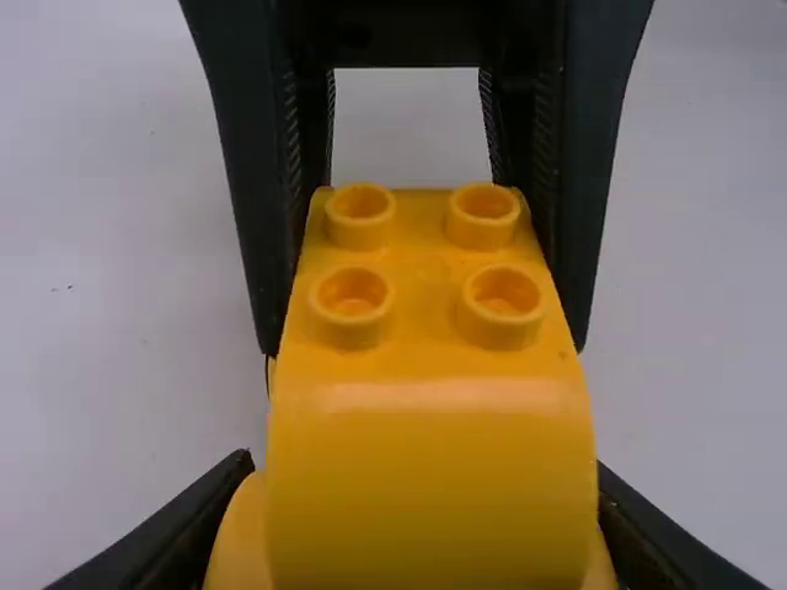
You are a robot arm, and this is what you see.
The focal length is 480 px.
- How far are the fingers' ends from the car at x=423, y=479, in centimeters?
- 4.9 centimeters
